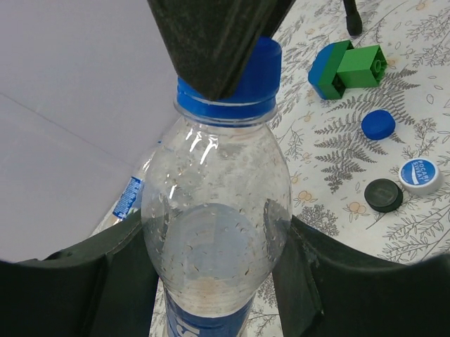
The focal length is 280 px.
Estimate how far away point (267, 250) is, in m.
0.097
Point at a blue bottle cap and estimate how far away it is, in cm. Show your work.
Location: (378, 123)
Endpoints: (373, 111), (383, 138)
Size in the image = sqrt((383 - 373)^2 + (138 - 111)^2) = 29 px
Physical size: about 3.1 cm
Distance from the camera = focal length * physical size / size in the image = 280 * 3.1 / 29 = 29.9 cm
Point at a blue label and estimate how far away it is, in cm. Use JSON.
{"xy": [418, 171], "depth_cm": 23.4}
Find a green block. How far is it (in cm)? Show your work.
Location: (363, 66)
Endpoints: (337, 69), (386, 65)
Size in the image = sqrt((386 - 337)^2 + (69 - 65)^2) = 49 px
Physical size: about 5.4 cm
Distance from the camera = focal length * physical size / size in the image = 280 * 5.4 / 49 = 30.9 cm
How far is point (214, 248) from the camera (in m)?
0.089
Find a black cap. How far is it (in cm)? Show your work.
Location: (383, 194)
Endpoints: (370, 182), (396, 208)
Size in the image = sqrt((396 - 370)^2 + (208 - 182)^2) = 37 px
Physical size: about 3.1 cm
Distance from the camera = focal length * physical size / size in the image = 280 * 3.1 / 37 = 23.5 cm
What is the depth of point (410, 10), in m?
0.325
